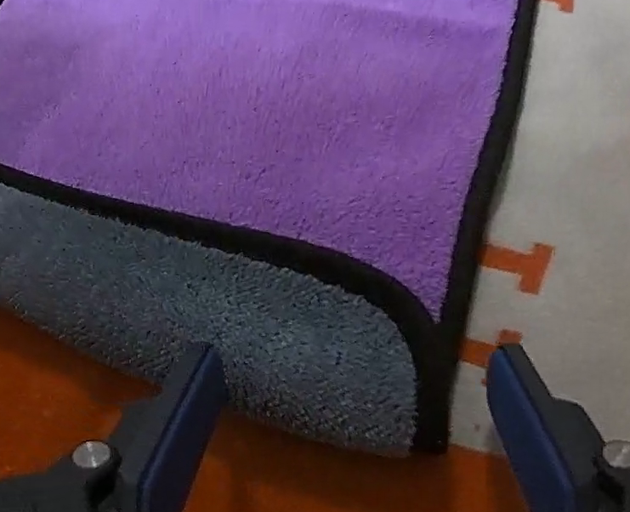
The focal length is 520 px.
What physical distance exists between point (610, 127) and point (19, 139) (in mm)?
238

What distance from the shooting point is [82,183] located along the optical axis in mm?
182

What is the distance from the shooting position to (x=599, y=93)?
0.534 feet

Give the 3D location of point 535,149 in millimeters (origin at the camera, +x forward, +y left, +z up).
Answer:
(159, -73, 35)

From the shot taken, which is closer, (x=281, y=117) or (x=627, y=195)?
(x=627, y=195)

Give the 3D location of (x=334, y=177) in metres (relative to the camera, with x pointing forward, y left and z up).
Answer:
(0.163, -0.006, 0.025)

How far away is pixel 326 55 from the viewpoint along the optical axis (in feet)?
0.60

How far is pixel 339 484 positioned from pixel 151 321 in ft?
0.23

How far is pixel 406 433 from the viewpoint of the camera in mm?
119

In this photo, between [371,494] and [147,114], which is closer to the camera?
[371,494]

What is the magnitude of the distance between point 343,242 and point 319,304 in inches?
1.05

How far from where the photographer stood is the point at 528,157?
6.24 inches

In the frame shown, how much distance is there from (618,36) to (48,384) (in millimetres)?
252

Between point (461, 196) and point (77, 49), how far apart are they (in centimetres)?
18.6

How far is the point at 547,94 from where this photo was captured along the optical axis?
0.545 feet

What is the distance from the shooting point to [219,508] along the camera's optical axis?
0.14 m

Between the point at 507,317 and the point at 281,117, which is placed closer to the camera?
the point at 507,317

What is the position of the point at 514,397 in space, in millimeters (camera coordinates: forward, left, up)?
(97, -40, -29)

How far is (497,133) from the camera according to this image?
159 mm

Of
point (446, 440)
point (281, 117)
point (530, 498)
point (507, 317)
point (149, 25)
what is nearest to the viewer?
point (530, 498)

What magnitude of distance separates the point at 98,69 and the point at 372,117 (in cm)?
12.6

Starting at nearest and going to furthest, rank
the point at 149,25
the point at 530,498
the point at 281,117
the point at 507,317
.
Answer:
the point at 530,498 → the point at 507,317 → the point at 281,117 → the point at 149,25

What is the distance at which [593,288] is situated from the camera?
0.14 m
